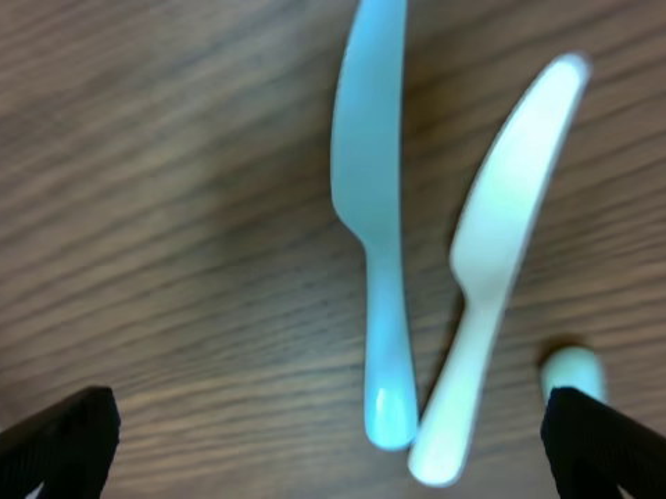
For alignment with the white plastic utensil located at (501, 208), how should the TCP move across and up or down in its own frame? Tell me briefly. Roughly 60 millimetres right and 20 millimetres up.
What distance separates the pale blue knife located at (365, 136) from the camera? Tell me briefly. 145 millimetres or so.
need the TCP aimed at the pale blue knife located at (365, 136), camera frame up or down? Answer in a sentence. Camera frame says up.
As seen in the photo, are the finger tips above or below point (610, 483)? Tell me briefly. In the photo, the finger tips are above point (610, 483).
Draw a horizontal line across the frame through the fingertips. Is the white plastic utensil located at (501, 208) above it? Yes.
